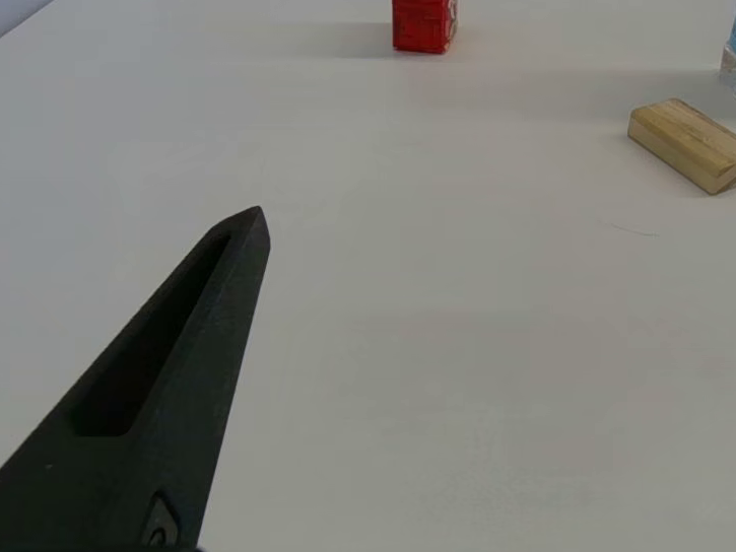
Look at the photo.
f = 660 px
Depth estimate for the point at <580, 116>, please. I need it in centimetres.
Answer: About 34.0cm from the camera.
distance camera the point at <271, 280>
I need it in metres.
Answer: Looks like 0.261m.
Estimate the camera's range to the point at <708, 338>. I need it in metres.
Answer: About 0.217m from the camera.
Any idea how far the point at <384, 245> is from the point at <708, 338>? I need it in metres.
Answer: Approximately 0.130m.
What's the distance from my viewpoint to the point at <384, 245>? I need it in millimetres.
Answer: About 271mm from the camera.
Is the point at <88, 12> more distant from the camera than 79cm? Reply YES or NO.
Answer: NO
